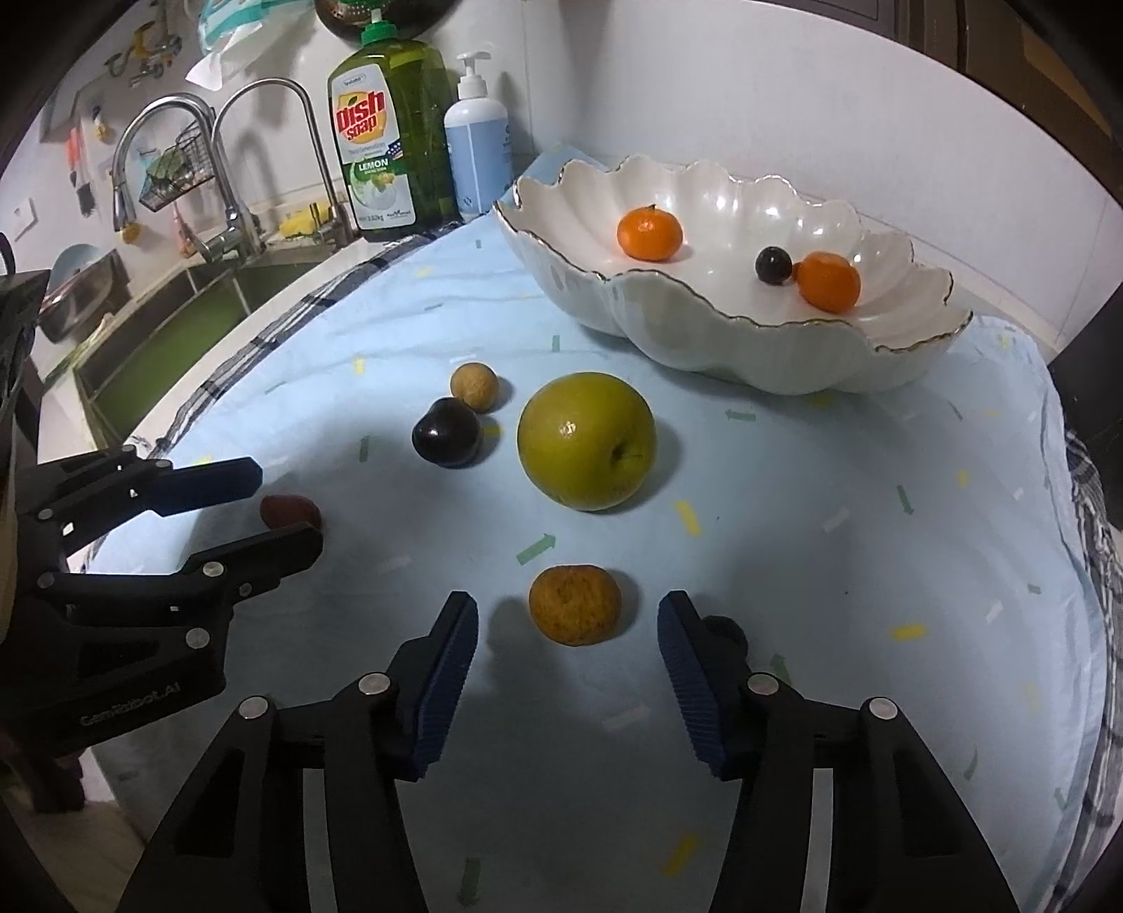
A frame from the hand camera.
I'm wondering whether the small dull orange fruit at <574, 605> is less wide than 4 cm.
Yes
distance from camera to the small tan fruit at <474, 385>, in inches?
About 7.3 in
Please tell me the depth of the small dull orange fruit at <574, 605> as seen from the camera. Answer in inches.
About 4.6 in
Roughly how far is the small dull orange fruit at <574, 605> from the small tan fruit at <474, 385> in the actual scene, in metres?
About 0.111 m
